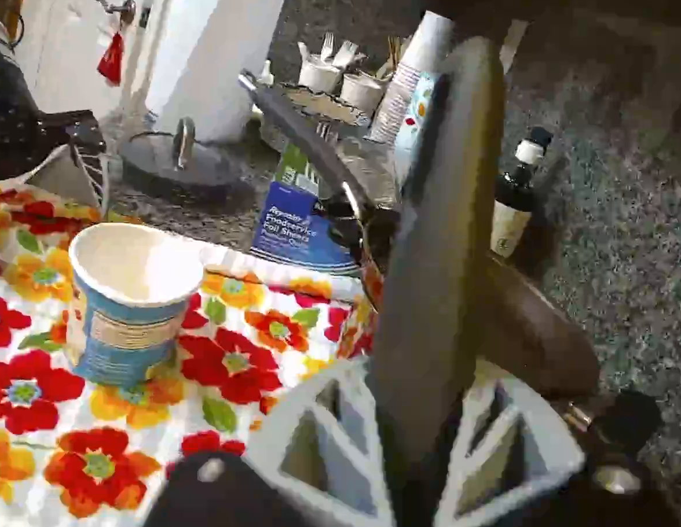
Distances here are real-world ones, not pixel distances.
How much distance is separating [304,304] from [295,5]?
104.9 cm

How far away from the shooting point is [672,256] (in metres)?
0.500

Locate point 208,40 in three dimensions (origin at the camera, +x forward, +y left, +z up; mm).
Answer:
(743, 183, 297)

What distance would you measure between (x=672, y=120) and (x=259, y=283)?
46.3cm

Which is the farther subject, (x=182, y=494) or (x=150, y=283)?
(x=150, y=283)

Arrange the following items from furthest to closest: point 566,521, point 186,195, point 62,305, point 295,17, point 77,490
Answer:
1. point 295,17
2. point 186,195
3. point 62,305
4. point 77,490
5. point 566,521

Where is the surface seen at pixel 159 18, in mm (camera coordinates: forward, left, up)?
(1486, 501, 657)

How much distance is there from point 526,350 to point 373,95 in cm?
90.4

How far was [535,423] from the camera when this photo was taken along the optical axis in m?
0.081

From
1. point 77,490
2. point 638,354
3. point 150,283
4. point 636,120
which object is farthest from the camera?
point 636,120

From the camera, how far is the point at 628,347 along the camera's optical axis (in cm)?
53.4

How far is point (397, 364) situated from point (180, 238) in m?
0.511

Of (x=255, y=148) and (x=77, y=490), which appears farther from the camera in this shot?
(x=255, y=148)

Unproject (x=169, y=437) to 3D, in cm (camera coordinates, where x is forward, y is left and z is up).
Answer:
(37.6, 11.1, -11.3)

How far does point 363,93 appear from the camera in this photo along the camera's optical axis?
1236mm

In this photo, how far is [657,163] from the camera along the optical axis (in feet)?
1.796

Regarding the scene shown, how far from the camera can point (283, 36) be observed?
1.382m

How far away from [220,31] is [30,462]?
23.40 inches

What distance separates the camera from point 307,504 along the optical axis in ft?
0.231

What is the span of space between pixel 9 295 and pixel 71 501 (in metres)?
0.193

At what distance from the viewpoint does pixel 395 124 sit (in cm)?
104.0

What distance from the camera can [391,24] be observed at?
4.542 ft
